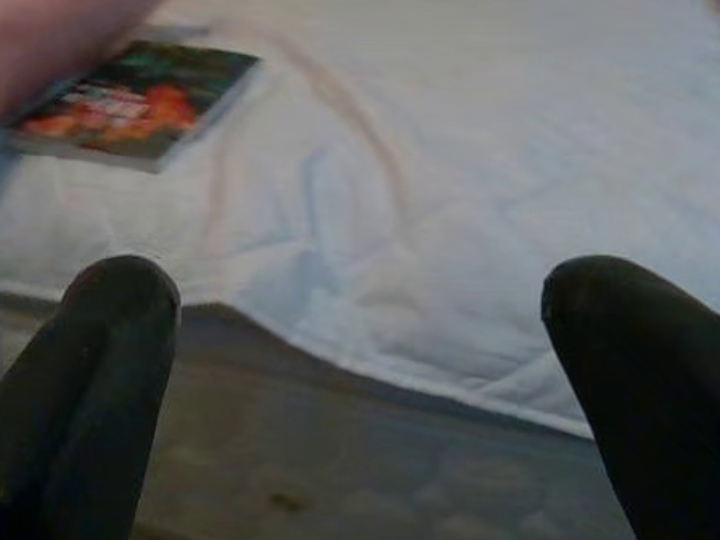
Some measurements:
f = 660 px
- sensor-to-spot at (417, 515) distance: 45.5 centimetres.
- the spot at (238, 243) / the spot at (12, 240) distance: 18.7 centimetres.
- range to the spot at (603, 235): 39.9 centimetres.
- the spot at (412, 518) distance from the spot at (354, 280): 17.5 centimetres.
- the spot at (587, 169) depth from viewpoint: 44.9 centimetres.
